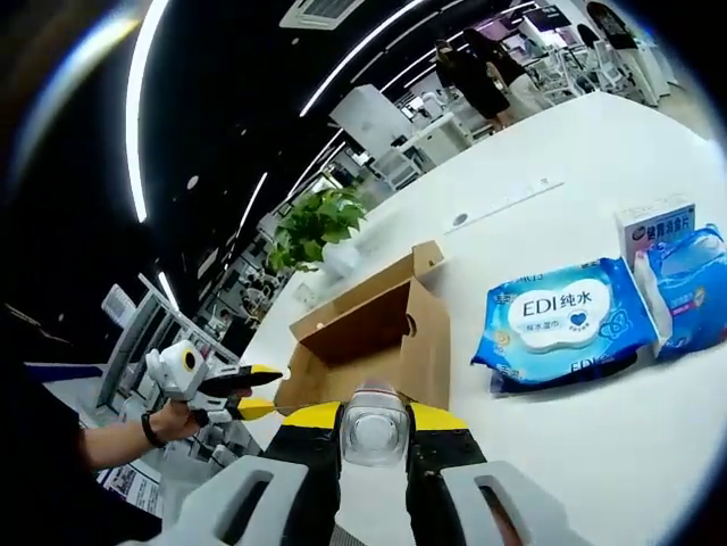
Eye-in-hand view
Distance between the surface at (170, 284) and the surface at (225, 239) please 174 cm
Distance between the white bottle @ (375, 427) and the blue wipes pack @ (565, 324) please 19 cm
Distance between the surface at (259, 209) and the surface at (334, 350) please 601 cm
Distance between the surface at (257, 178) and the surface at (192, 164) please 217 cm
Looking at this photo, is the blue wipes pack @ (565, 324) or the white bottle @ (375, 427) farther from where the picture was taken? the blue wipes pack
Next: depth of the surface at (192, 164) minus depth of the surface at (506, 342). 209 cm
